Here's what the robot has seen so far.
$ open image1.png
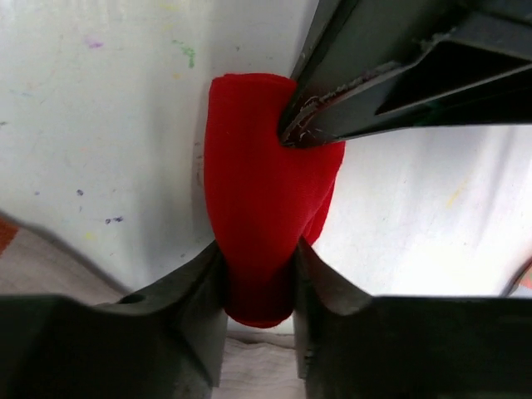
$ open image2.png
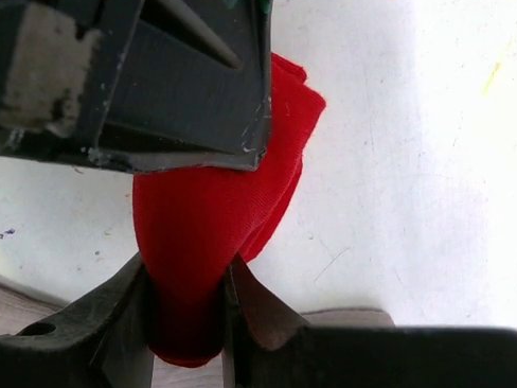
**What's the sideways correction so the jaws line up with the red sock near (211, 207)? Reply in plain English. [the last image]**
6 mm right to line up with the red sock near (211, 207).

